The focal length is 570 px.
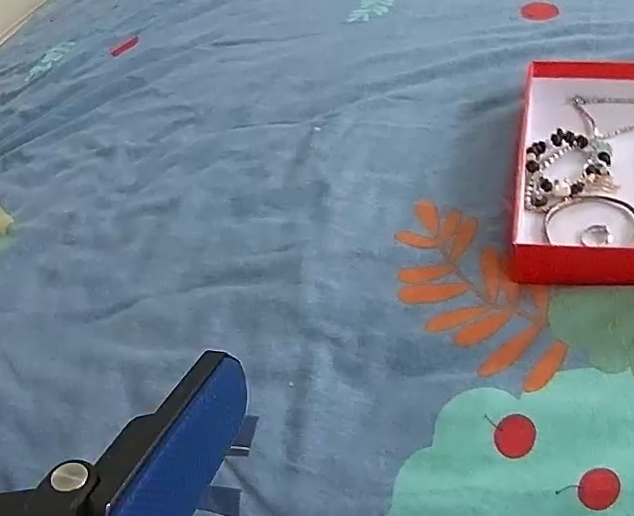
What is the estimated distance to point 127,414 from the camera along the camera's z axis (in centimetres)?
34.8

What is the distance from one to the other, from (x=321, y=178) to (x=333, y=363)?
156 millimetres

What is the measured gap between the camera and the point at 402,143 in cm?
44.5

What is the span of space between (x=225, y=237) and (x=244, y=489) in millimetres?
190

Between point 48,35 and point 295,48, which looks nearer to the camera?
point 295,48

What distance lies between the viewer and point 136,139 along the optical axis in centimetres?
55.4

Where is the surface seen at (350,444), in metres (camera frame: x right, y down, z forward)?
(0.014, 0.101, 0.297)

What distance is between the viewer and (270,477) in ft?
0.979

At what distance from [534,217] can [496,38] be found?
0.261 m

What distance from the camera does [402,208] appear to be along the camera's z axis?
39.5 centimetres

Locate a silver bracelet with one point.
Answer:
[595,231]

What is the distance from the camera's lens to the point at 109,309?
41.4 cm

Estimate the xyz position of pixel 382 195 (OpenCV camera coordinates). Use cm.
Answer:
(4.8, -4.5, 40.8)

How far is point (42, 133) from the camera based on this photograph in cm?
62.6

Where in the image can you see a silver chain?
(611, 115)

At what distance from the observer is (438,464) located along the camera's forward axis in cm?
27.2

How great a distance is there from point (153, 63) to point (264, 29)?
145 millimetres

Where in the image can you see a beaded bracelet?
[558, 160]

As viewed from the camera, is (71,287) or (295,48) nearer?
(71,287)

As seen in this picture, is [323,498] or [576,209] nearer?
[323,498]
